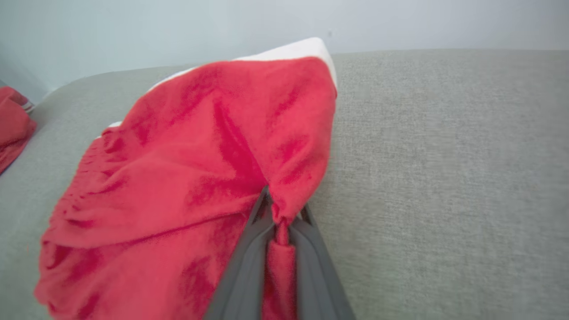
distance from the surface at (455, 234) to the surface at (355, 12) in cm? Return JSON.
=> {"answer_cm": 48.0}
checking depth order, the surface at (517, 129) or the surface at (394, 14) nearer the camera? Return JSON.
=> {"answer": "surface at (517, 129)"}
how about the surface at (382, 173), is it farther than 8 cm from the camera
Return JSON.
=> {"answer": true}
